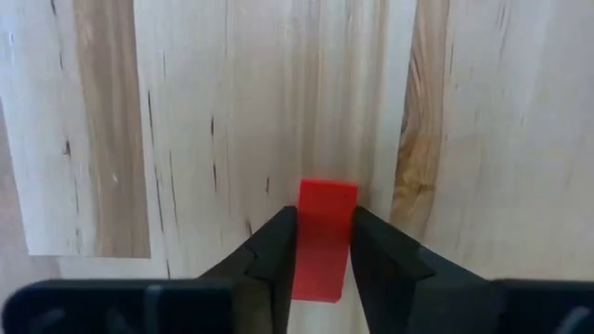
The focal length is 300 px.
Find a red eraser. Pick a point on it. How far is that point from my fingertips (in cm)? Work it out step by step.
Where the fingertips would meet: pixel (326, 222), depth: about 11.0 cm
Red eraser: pixel (325, 236), depth: about 9.4 cm
Ahead = object depth - fingertip depth = 9.4 - 11.0 = -1.6 cm
Right of the fingertips: about -0.2 cm
Down from the fingertips: about 0.2 cm
Total distance = sqrt(ahead^2 + right^2 + down^2) = sqrt((-1.6)^2 + (-0.2)^2 + 0.2^2) = 1.6 cm
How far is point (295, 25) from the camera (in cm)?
8.6
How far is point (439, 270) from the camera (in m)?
0.061
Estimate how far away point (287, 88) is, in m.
0.090
